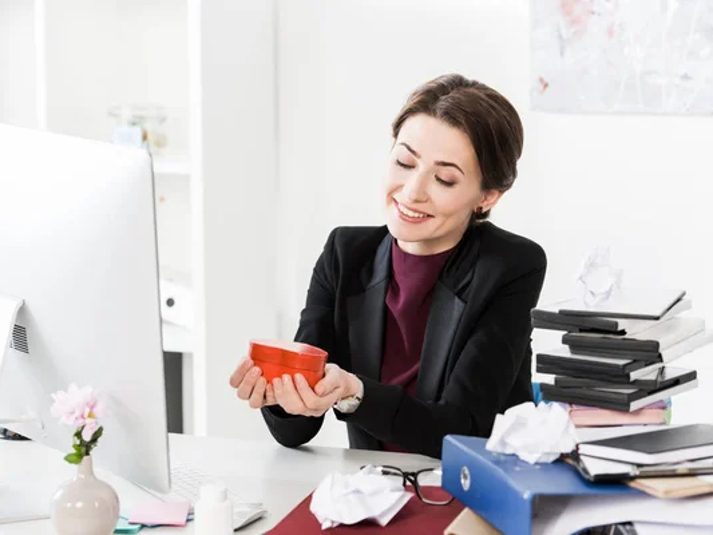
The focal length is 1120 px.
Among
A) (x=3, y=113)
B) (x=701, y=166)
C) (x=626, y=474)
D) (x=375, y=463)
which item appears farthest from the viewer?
(x=3, y=113)

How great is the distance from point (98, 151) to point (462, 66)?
203 cm

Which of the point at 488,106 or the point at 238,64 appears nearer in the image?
the point at 488,106

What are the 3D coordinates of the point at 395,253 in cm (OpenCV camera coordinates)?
(7, -3, 217)

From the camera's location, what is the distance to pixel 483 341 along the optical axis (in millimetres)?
2010

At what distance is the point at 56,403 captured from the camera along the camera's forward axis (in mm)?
1388

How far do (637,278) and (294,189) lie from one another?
1080mm

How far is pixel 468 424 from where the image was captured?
1954mm

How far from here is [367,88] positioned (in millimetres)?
3389

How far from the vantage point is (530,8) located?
315cm

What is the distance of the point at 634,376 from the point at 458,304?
1.99 feet

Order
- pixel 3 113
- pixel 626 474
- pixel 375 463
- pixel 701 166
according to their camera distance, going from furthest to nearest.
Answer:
pixel 3 113
pixel 701 166
pixel 375 463
pixel 626 474

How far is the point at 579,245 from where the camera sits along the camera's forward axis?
319cm

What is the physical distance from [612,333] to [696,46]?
1.72 meters

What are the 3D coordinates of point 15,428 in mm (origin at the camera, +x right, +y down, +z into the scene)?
(-496, 234, 1639)

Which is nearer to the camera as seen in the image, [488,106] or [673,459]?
[673,459]

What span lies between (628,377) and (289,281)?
214cm

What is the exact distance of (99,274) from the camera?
1.41 meters

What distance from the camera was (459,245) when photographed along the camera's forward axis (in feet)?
7.02

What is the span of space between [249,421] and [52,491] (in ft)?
5.86

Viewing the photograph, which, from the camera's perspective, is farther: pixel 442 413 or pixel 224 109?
pixel 224 109

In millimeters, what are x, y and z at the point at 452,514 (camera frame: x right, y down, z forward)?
(132, 337, 1534)

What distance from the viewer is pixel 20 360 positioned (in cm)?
159
